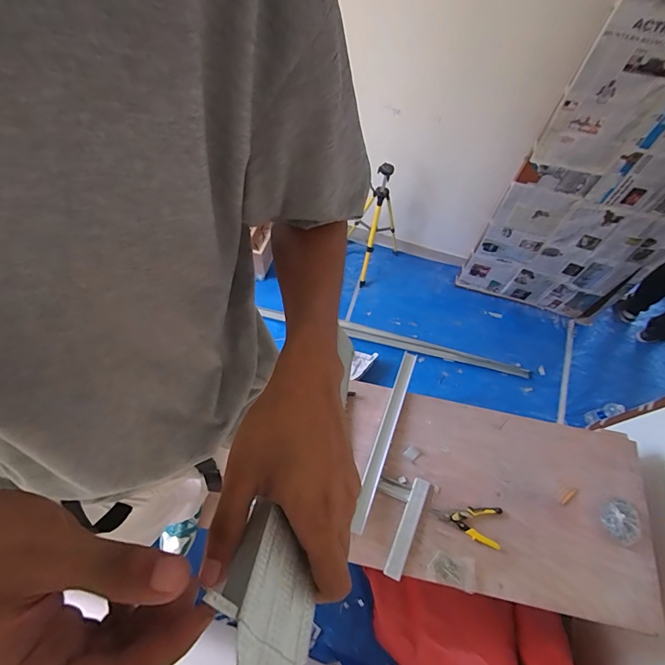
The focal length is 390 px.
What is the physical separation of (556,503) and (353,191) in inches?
56.39

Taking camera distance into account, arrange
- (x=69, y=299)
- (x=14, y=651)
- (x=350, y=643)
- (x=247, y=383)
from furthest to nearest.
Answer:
(x=350, y=643) → (x=247, y=383) → (x=69, y=299) → (x=14, y=651)

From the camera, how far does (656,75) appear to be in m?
1.305

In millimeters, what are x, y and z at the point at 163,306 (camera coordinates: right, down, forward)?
(-132, -20, 300)

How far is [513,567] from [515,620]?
1.398ft

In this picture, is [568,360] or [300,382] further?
[568,360]

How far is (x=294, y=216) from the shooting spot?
345mm

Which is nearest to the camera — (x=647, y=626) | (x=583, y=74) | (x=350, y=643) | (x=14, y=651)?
(x=14, y=651)

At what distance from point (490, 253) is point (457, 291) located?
1.364 ft

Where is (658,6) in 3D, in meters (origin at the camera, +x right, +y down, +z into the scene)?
(1.031, -1.031, 1.220)

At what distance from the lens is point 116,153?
208 mm

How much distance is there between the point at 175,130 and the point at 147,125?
0.048 ft

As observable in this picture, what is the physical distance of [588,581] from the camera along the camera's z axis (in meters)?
1.234

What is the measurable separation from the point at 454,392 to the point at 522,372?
444 mm

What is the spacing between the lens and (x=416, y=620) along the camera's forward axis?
155.7cm

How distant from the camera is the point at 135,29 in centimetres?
17.5

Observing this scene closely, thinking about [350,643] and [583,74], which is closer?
[583,74]

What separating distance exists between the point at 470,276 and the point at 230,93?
250.7 centimetres

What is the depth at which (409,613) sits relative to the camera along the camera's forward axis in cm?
158.4

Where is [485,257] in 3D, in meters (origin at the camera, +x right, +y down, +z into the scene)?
(0.923, -0.449, 2.323)

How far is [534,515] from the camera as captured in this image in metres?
1.318

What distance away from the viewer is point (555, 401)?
7.374 ft

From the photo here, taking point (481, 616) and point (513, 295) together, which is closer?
point (481, 616)
